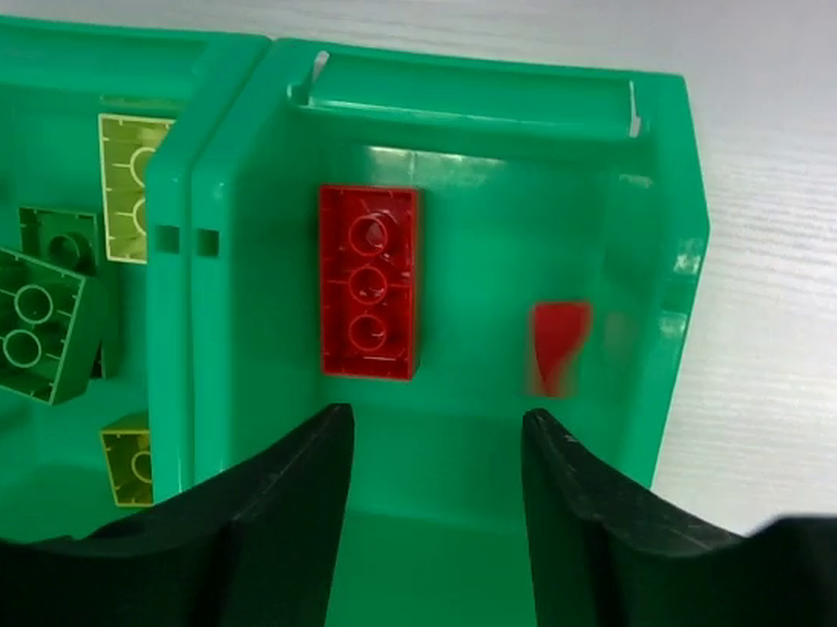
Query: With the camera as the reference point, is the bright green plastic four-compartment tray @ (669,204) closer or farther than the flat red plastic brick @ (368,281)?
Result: Closer
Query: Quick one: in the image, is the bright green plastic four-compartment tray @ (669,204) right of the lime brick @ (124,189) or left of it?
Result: Right
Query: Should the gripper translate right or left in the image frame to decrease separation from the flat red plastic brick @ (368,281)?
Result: Left
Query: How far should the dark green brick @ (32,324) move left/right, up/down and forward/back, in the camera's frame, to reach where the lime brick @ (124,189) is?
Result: 0.034 m to the right, 0.045 m up and 0.004 m back
